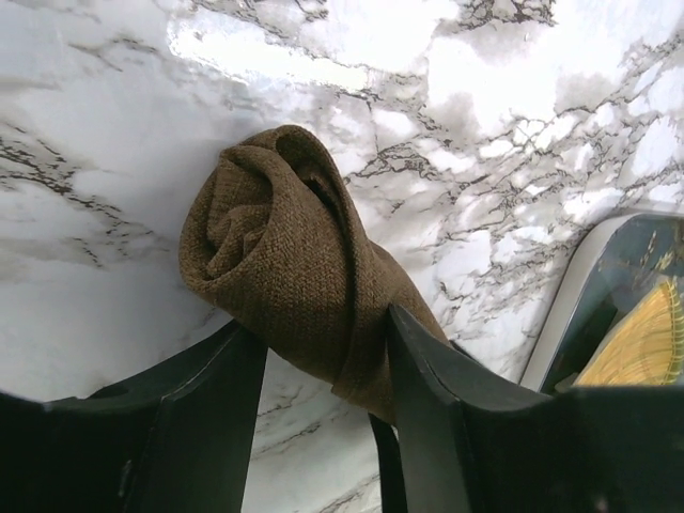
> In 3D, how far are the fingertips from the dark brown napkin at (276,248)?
46 millimeters
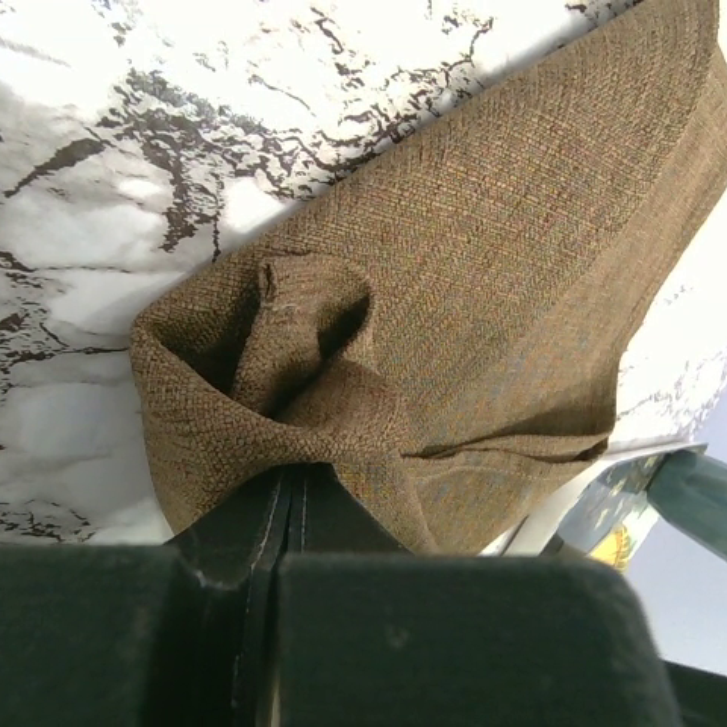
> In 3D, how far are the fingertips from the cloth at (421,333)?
43 millimeters
